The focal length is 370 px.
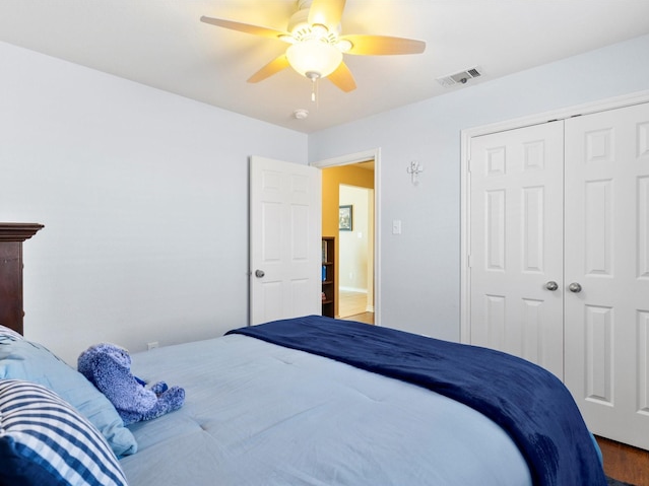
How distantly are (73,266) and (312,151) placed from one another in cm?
250

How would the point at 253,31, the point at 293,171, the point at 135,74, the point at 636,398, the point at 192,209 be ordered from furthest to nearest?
the point at 293,171, the point at 192,209, the point at 135,74, the point at 636,398, the point at 253,31

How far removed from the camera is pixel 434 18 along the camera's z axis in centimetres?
196

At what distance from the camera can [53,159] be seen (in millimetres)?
2441

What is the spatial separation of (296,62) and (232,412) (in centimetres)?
158

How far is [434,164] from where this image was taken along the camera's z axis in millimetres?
3068

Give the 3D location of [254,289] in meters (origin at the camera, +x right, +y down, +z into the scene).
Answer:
(-0.64, 0.43, 3.42)

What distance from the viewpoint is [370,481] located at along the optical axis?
32.2 inches

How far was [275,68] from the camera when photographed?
212 cm

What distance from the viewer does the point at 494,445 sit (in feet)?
3.31

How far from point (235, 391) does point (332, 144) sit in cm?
303

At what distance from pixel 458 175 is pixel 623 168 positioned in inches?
40.0

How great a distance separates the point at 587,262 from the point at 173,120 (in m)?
3.16

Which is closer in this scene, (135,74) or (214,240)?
(135,74)

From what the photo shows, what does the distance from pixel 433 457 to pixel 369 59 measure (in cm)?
228

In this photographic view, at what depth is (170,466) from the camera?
33.6 inches

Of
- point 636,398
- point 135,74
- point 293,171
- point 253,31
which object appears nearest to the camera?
point 253,31

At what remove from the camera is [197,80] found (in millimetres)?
2752

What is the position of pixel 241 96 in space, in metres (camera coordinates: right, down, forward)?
(-0.68, -1.20, 3.06)

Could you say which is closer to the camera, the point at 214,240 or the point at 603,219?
the point at 603,219

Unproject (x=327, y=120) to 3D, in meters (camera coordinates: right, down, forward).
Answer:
(0.03, -1.20, 3.64)

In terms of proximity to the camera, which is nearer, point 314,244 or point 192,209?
point 192,209

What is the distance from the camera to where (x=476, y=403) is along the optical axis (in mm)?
1146
